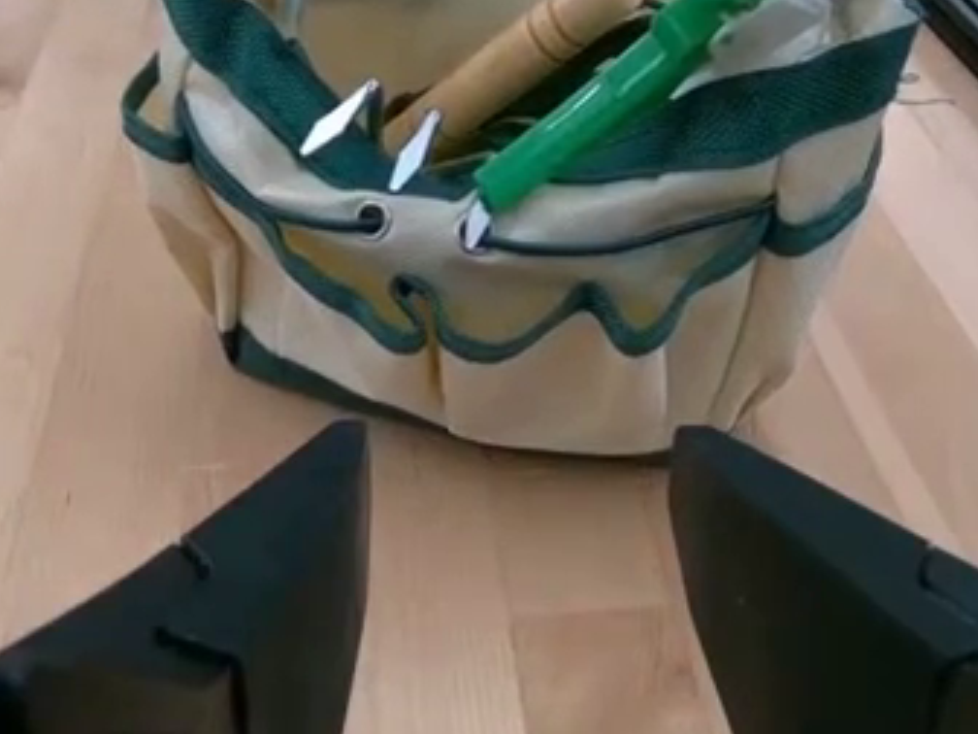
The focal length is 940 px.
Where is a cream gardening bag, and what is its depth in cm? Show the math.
Position in the image: (580, 339)
Opposite edges: (164, 49), (846, 236)
Span in pixels = √((846 - 164)² + (236 - 49)²) = 707 px
True span ≈ 17.6 cm
Depth = focal length × true span / span in pixels = 940 × 17.6 / 707 = 23.4 cm
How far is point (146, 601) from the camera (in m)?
0.066
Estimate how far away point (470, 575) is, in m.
0.269
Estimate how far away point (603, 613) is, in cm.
26.3
